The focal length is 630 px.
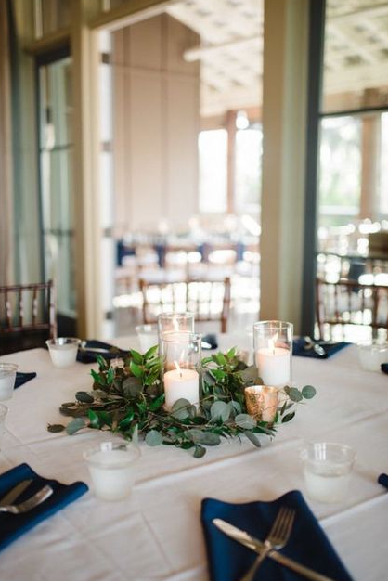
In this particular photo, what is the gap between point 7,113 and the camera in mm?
5455

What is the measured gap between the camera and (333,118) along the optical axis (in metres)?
3.48

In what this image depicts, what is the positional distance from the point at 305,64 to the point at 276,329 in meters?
2.32

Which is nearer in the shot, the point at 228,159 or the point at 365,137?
the point at 365,137

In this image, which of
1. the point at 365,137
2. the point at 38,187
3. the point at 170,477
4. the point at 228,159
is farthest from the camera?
the point at 228,159

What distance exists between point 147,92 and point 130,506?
8.80 metres

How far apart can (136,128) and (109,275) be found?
4791 millimetres

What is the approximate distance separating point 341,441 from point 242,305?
6.13m

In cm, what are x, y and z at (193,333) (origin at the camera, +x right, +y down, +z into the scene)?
(0, 10, 150)

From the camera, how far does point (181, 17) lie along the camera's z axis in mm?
9384

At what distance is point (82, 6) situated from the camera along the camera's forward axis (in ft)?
15.0

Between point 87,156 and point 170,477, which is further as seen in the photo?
point 87,156

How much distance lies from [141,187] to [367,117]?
5969 mm

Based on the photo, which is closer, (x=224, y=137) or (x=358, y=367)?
(x=358, y=367)

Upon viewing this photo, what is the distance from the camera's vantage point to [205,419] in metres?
1.35

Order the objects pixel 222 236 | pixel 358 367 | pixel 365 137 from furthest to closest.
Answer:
pixel 222 236
pixel 365 137
pixel 358 367

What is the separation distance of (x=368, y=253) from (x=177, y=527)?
2811 mm

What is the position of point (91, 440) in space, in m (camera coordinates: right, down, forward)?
(-0.23, 0.33, 1.38)

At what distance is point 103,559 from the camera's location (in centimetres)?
93

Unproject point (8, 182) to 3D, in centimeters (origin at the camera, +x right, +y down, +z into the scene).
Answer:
(-164, -95, 556)

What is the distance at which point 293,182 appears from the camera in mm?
3543

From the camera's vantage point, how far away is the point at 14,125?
573cm

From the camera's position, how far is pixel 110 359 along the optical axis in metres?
1.99
